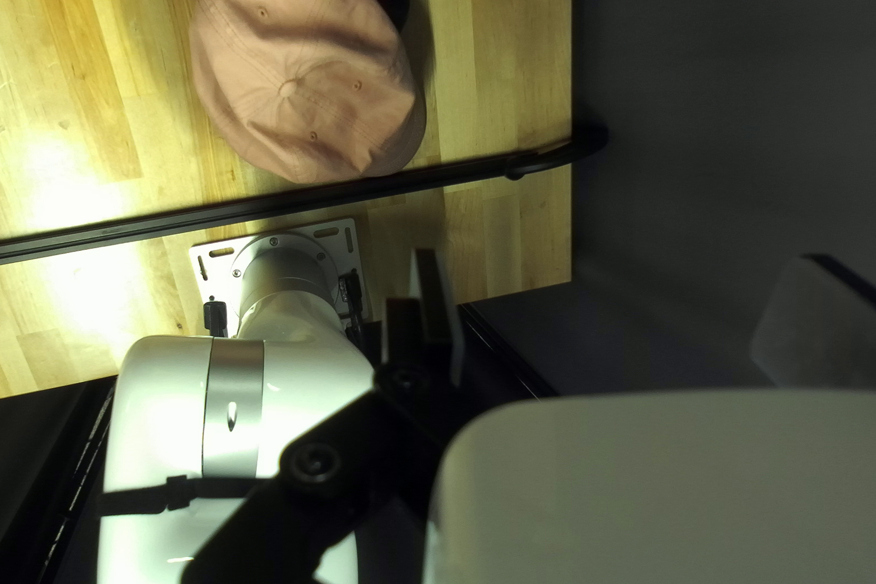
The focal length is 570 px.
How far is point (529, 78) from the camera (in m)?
0.64
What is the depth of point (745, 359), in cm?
49.6
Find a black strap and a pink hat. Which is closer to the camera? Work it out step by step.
Black strap: pixel (138, 502), depth: about 33.8 cm
Pink hat: pixel (300, 70), depth: about 44.2 cm
Depths: 33.8 < 44.2
Answer: black strap
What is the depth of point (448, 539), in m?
0.07
